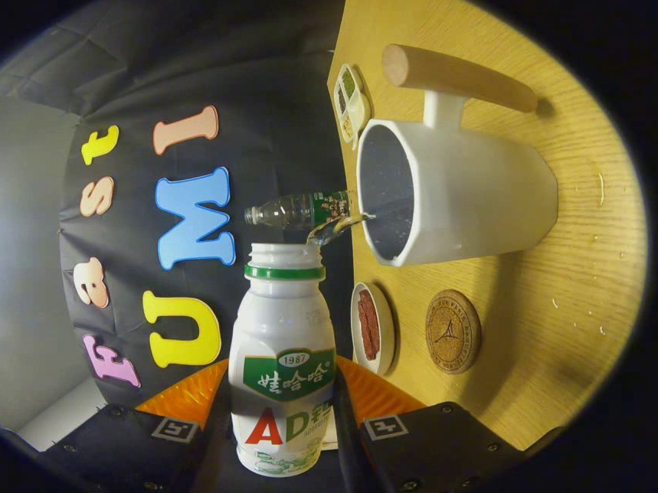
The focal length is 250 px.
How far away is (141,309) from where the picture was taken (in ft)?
2.28

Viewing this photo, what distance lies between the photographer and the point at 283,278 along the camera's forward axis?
0.10 metres

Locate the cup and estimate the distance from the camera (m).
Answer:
[454, 195], 0.078 m

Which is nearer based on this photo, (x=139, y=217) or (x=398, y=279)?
(x=398, y=279)

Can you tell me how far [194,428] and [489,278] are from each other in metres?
0.19

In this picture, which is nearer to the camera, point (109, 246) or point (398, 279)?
point (398, 279)

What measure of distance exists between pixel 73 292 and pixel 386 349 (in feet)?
4.20

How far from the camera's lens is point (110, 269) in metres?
0.69

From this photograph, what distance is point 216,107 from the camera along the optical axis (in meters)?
0.73

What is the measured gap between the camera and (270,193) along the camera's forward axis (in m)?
0.74

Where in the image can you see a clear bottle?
(299, 210)

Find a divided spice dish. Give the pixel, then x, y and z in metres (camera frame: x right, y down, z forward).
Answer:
(350,102), at (0.053, -0.306, 0.396)

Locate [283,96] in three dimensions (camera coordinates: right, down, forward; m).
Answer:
(-0.132, -0.629, 0.745)

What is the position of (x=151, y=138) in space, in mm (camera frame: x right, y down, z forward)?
(-664, -511, 713)

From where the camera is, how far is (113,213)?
0.70m

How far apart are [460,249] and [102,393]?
1.55m

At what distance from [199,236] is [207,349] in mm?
440

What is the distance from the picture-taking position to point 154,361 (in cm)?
68.4

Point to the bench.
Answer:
[562, 296]

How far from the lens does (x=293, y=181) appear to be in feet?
2.46

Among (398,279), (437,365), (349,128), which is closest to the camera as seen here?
(437,365)
